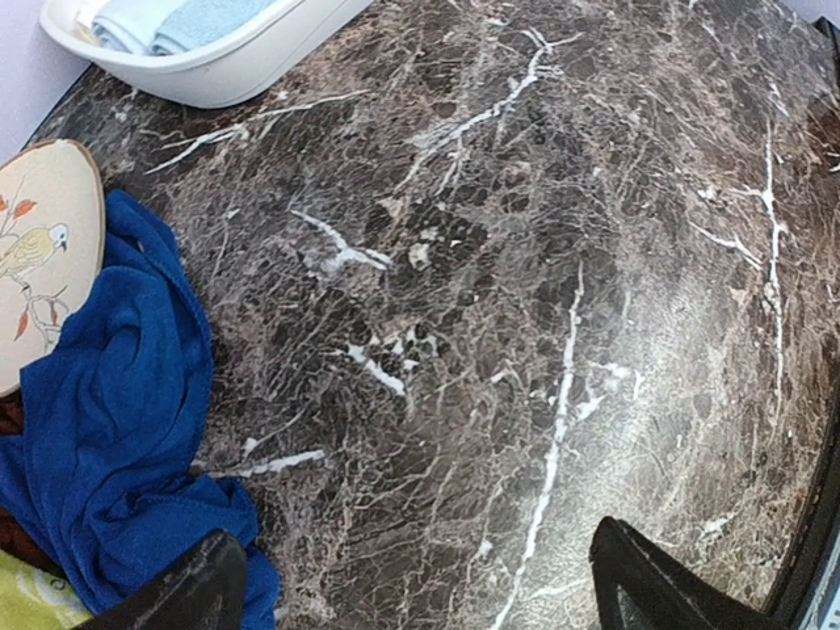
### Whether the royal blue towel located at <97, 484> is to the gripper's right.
no

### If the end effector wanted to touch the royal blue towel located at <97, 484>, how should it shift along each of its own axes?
left: 6.9in, down: 3.0in, forward: 3.1in

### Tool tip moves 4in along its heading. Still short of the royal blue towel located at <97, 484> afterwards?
no

